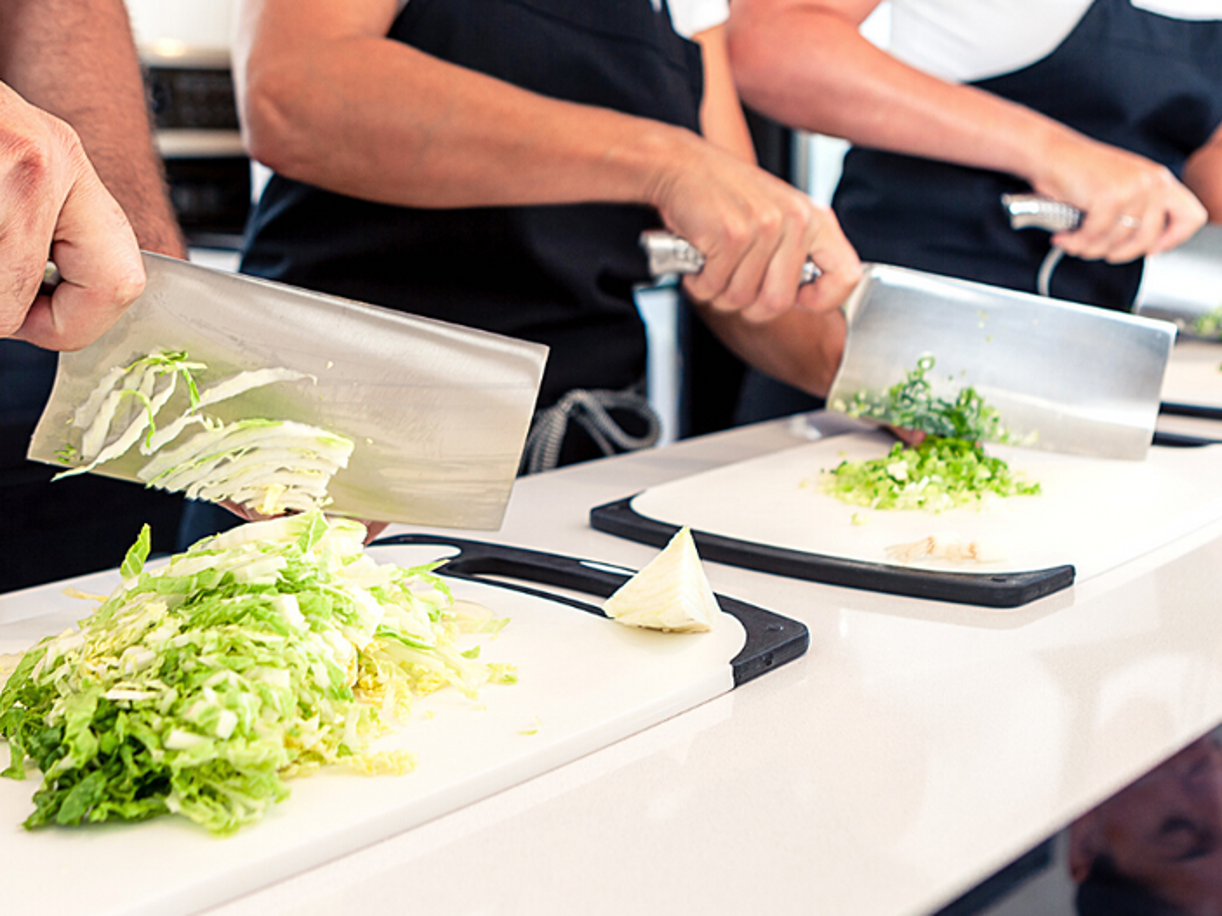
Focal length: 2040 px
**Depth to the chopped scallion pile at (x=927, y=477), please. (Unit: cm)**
I'd estimate 108.7 cm.

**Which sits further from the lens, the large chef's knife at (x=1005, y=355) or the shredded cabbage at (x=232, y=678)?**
My answer is the large chef's knife.

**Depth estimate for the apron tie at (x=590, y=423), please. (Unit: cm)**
130.3 cm.

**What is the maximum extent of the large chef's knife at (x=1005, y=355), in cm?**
Somewhere around 29.9 cm.

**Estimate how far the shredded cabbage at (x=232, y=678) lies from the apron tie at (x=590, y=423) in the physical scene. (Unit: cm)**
roughly 56.4 cm

